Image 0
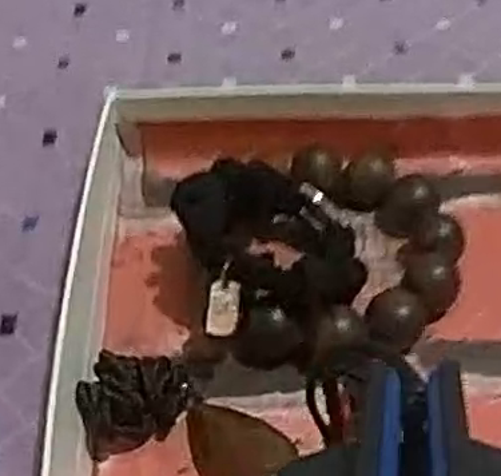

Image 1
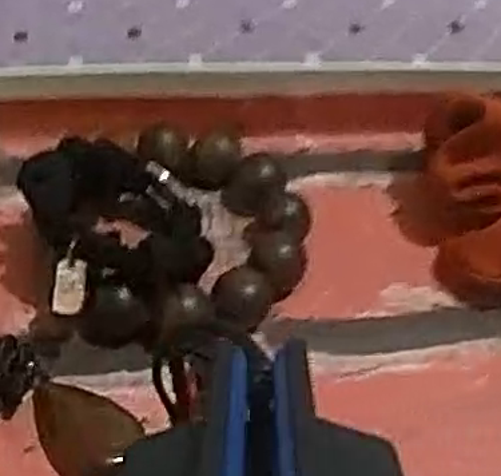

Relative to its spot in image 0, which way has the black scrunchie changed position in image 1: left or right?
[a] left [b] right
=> [a] left
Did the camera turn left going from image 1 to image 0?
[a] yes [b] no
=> [a] yes
